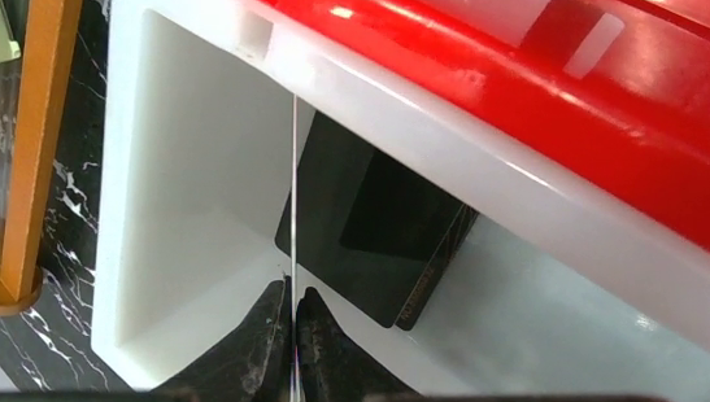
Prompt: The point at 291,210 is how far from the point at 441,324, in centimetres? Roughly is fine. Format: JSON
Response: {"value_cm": 6}

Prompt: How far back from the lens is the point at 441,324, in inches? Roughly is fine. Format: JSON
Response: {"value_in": 7}

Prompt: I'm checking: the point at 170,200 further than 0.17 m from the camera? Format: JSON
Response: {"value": false}

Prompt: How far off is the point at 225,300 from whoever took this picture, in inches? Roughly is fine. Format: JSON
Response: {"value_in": 7}

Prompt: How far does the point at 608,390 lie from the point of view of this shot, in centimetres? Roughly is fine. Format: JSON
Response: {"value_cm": 17}

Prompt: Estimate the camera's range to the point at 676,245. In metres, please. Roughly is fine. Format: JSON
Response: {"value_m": 0.07}

